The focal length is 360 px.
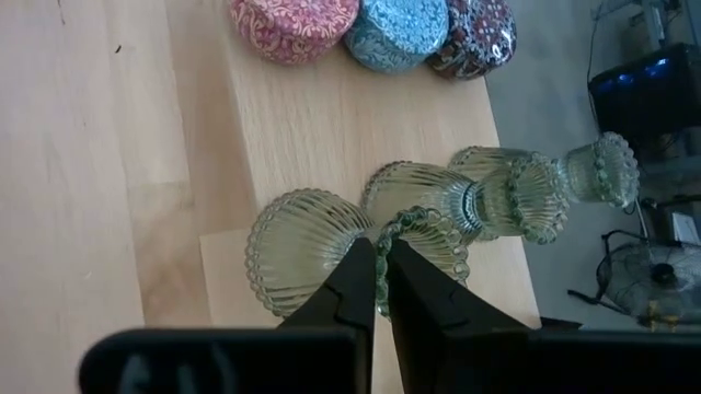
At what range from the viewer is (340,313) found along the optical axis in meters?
0.06

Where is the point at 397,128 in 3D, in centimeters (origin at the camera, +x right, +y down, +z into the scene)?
(3.1, -4.4, 22.7)

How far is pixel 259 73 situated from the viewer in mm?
187

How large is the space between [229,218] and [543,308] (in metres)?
1.90

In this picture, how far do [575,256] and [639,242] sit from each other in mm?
413

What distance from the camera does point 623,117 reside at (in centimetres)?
219.1

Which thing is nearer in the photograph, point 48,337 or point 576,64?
point 48,337

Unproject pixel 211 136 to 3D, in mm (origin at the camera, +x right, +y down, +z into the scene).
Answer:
(-121, -54, 314)

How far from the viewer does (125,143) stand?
0.28 m

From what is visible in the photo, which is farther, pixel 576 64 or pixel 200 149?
pixel 576 64

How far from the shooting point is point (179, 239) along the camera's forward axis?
29.0cm

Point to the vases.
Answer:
(301, 251)

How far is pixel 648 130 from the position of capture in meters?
2.13

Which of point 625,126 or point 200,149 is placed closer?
point 200,149

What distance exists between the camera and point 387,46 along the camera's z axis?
0.19 metres

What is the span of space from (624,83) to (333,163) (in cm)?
266.8

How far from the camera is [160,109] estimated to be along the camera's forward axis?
0.30 metres

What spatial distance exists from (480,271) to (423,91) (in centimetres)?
13.0
